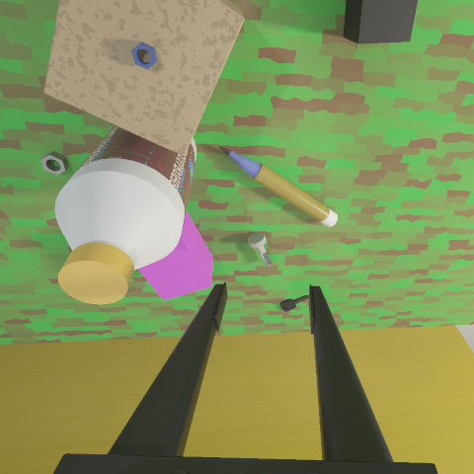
How much up-down offset separates the block @ column 379, row 21 from the TCP's approach line in the tool frame? A rough figure will do. Move 12 cm up.
To center the bottle @ column 121, row 213 on the gripper's axis, what sideways and vertical motion is required? A rough figure will do. Jog 8 cm to the left and 3 cm up.
Report fingertip-to-nut @ column 138, row 58 range. A rough figure will do. 13 cm away.
In the approach direction, what's the distance between the fingertips and the block @ column 182, row 266? A rough figure will do. 12 cm along the approach axis.
To reach the nut @ column 52, row 167, how far do I go left or right, up or down, forward or back? A rough figure will do. 19 cm to the left, 1 cm up and 14 cm forward, gripper frame.
Side of the box @ column 131, row 89 with respect to the end effector: left or right? Left, that's it.
